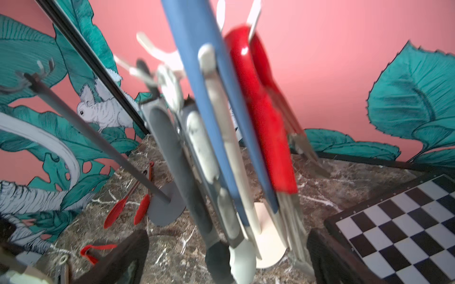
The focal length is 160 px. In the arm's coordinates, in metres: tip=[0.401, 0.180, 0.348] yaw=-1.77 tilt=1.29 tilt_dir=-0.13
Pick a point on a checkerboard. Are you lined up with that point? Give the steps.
Checkerboard: pixel (397, 230)
Spot straight below the gripper: (252, 279)
Offset right in the image ≈ 0.270 m
Offset up in the image ≈ 0.089 m
Image right, in the arm's axes = (cos(yaw), sin(yaw)) = (cos(-1.77), sin(-1.77)) = (-0.198, -0.980)
Image up, in the arm's axes = (-sin(yaw), cos(yaw)) = (0.980, -0.198)
Move = offset right * image right + offset up * image up = 0.270 * (-0.198, -0.980) + 0.089 * (0.980, -0.198) = (0.034, -0.282) m
Goal = tip + move = (0.401, 0.180) + (0.034, -0.282) = (0.435, -0.102) m
Length of the move = sqrt(0.034^2 + (-0.282)^2) = 0.284 m
Lined up (within 0.02 m)? 0.284 >= 0.02, so no
